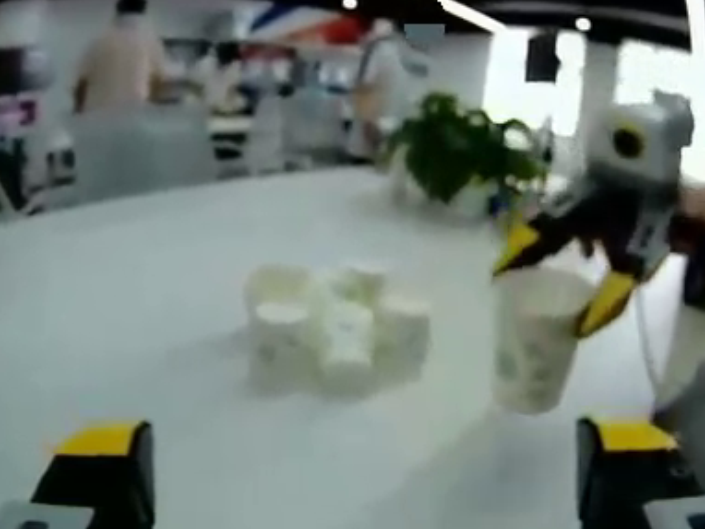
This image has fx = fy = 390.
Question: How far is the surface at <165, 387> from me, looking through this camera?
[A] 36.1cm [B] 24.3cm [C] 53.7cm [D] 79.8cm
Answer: A

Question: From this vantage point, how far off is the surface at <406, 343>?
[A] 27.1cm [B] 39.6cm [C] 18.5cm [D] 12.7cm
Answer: B

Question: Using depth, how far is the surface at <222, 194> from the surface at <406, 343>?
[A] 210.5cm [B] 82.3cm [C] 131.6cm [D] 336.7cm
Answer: B

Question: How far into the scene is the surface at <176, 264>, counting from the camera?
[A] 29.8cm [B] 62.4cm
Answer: B

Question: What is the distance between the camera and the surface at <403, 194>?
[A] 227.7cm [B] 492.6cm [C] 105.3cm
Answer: C

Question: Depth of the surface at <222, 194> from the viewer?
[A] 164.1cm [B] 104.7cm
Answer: B

